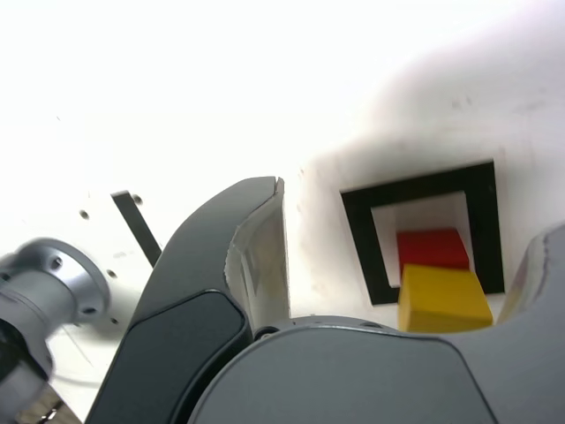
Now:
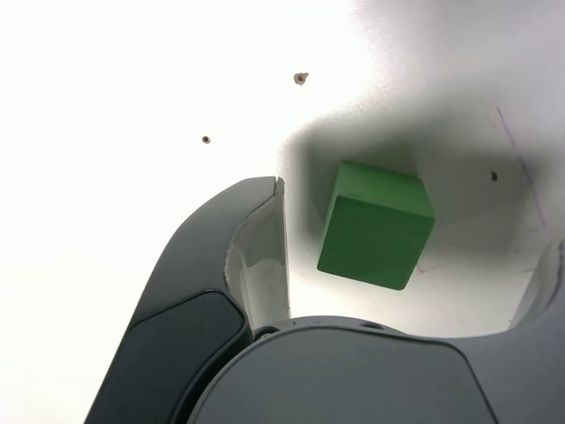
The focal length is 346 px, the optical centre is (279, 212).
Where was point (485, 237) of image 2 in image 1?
out of view
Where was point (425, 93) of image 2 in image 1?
out of view
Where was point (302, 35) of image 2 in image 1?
out of view
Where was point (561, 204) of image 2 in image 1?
out of view
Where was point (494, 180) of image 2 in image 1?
out of view
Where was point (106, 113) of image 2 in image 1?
out of view
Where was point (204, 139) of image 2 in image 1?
out of view
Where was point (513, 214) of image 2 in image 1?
out of view
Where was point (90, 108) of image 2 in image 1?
out of view
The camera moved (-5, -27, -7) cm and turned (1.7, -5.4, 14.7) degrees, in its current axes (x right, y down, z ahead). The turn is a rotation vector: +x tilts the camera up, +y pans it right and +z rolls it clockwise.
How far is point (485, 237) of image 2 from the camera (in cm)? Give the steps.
In image 1: out of view, so can't triangulate
Estimated depth ≈ 17.7 cm
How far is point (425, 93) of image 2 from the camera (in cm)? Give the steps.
In image 1: out of view, so can't triangulate
Estimated depth ≈ 14.9 cm
